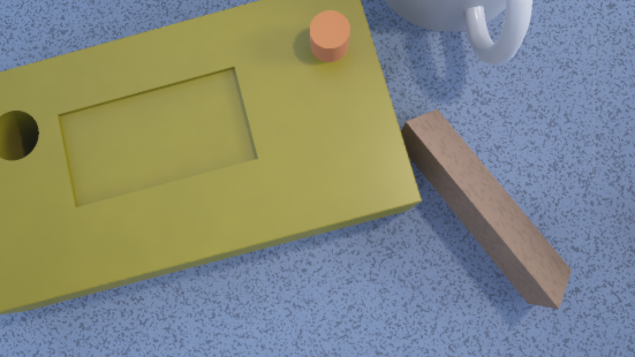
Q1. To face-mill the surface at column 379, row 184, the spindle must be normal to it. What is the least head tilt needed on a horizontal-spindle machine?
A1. 90 deg

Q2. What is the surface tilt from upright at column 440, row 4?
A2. 0 deg

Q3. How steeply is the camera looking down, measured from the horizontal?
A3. 82 deg

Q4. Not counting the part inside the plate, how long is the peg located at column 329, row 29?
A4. 0.019 m

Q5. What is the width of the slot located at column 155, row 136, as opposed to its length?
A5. 0.046 m

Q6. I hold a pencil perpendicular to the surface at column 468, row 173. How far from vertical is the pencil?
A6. 57 deg

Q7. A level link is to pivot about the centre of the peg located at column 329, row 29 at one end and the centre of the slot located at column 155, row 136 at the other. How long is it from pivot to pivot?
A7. 0.092 m

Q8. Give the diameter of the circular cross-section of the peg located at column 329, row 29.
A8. 0.018 m

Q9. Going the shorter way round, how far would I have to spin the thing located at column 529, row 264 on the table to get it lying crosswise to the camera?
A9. 53 deg

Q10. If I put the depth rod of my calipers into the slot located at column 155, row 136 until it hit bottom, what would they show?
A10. 0.004 m

